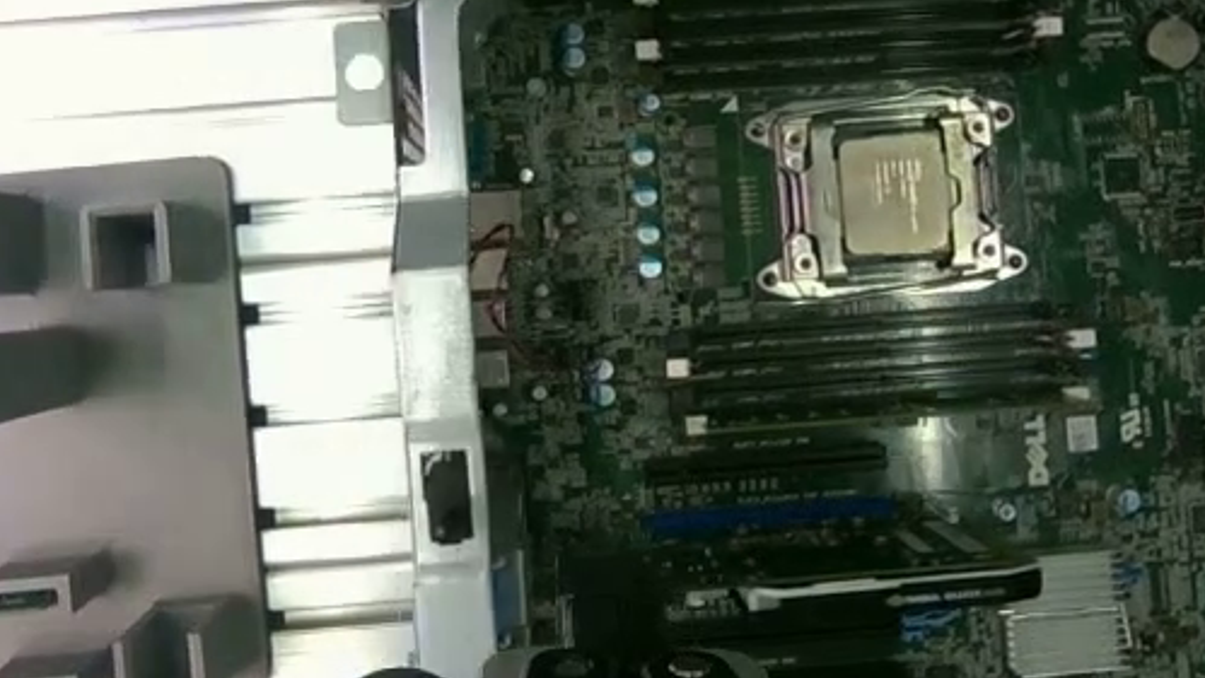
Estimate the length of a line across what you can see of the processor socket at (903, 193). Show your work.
Real size: about 8.1 cm
Edges: (779, 203), (993, 186)
Apparent size = sqrt((993 - 779)^2 + (203 - 186)^2) = 215 px
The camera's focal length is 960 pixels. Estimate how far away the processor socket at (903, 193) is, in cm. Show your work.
Distance from the camera = focal length * real size / apparent size = 960 * 8.1 / 215 = 36.2 cm
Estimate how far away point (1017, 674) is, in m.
0.348
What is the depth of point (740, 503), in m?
0.354
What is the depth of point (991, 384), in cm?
35.6
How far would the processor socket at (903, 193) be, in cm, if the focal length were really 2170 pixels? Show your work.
Distance from the camera = focal length * real size / apparent size = 2170 * 8.1 / 215 = 81.8 cm
